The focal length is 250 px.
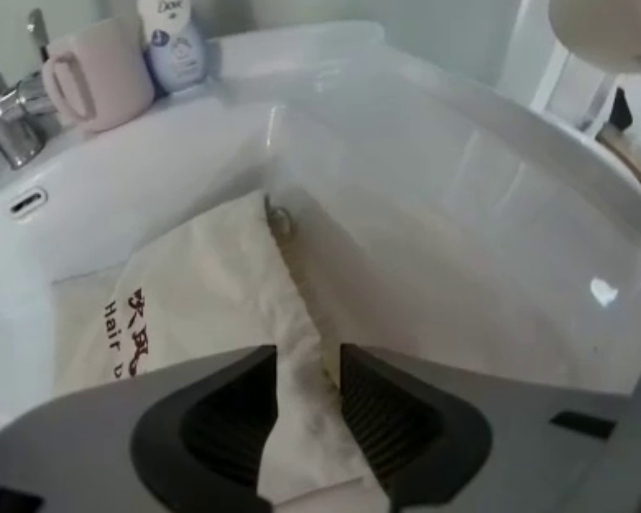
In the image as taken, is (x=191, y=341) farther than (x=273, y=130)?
No

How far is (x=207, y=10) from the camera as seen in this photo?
0.256m

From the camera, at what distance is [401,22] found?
1.333 ft

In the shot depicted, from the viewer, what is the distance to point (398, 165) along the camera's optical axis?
0.187 m

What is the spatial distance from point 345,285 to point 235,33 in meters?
0.437

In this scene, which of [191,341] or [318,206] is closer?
[191,341]

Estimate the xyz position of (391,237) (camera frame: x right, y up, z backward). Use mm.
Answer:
(53, 14, -181)

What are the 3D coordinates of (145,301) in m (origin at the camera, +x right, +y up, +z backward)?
(-0.142, -0.040, -0.176)

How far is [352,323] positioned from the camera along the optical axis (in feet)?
0.671

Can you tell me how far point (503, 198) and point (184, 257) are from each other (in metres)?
0.262

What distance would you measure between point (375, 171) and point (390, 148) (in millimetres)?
33

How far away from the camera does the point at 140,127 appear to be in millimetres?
174

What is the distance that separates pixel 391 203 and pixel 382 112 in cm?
11.6

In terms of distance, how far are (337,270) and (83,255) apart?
0.279 m

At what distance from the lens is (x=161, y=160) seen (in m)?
0.202

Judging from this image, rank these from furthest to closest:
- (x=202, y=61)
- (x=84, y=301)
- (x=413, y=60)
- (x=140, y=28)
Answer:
(x=413, y=60) > (x=84, y=301) > (x=202, y=61) > (x=140, y=28)

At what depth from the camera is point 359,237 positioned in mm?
200

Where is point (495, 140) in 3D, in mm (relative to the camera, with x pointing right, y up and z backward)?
(171, 107, -198)

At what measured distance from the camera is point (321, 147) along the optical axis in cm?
21.1

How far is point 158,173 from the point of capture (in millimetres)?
208

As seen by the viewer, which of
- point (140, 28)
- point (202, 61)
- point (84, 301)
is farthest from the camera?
point (84, 301)

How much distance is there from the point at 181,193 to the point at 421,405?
267mm

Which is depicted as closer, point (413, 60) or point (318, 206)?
point (318, 206)
